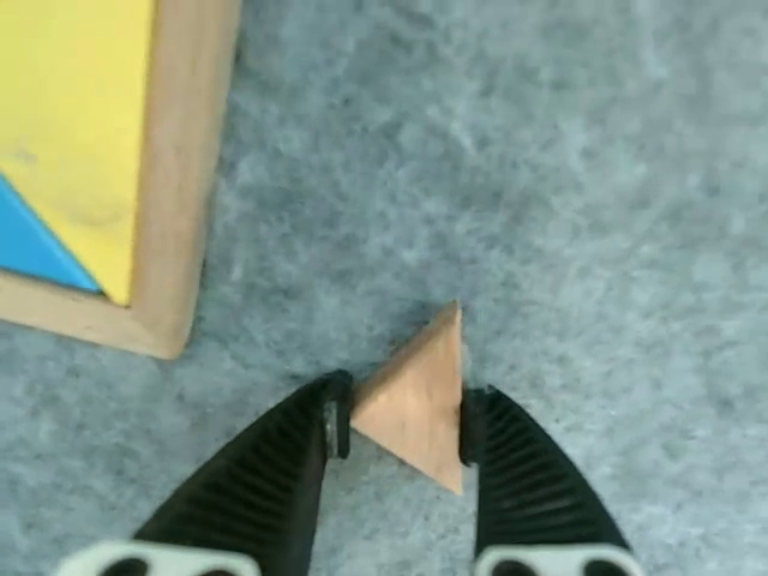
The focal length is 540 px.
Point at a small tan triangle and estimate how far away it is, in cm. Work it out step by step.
Position in the image: (420, 384)
Endpoints: (354, 397), (461, 397)
Apparent size = 461 - 354 = 107 px
Physical size ≈ 2.1 cm
Depth = focal length * physical size / apparent size = 540 * 2.1 / 107 = 10.6 cm
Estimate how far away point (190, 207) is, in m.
0.089
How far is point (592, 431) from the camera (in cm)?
11.6
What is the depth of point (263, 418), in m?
0.100
